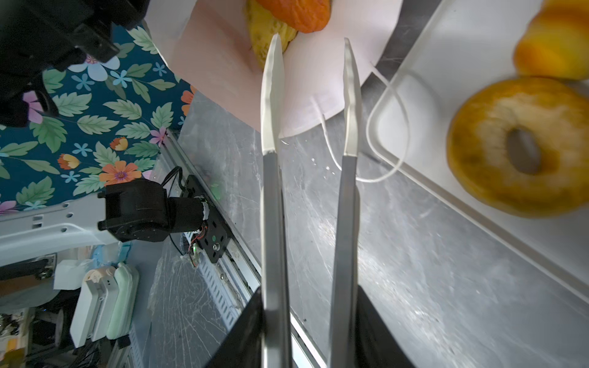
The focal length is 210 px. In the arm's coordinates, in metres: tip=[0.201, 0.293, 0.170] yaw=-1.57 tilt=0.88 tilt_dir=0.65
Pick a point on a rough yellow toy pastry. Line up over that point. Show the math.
Rough yellow toy pastry: at (534, 105)
Where the gripper would land: (305, 295)
Gap right in the image ≈ 0.111 m
Gap up in the image ≈ 0.104 m
Image right, in the arm's axes = (cos(yaw), sin(yaw)) = (cos(-1.57), sin(-1.57)) = (0.001, -1.000)
Image up, in the arm's axes = (-sin(yaw), cos(yaw)) = (1.000, 0.001)
Move = gap right × image right + gap up × image up = 0.111 × (0.001, -1.000) + 0.104 × (1.000, 0.001) = (0.104, -0.111) m
Goal = tip + move = (0.201, 0.293) + (0.104, -0.111) = (0.305, 0.182) m
Distance to move = √(0.104² + (-0.111)²) = 0.152 m
Lined up before the move (within 0.02 m)? 0.152 ≥ 0.02, so no
